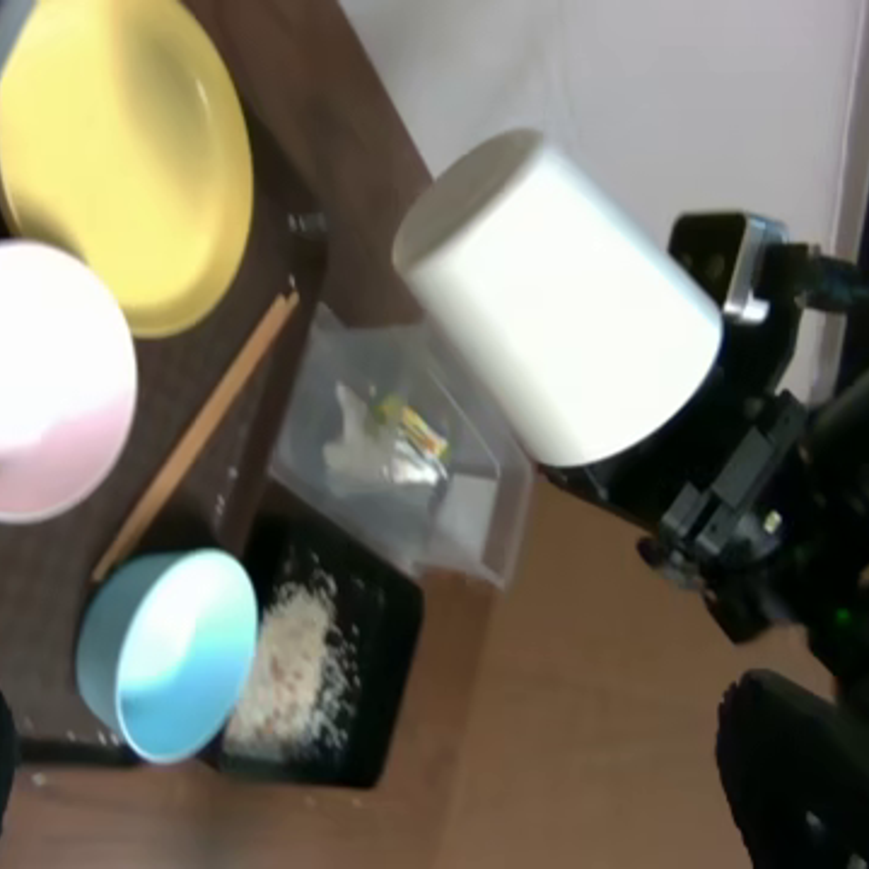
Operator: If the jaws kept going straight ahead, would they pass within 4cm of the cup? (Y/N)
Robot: N
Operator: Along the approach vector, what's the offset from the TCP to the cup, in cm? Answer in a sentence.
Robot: The fingertips would draw even with the cup after a forward move of 14.8cm.
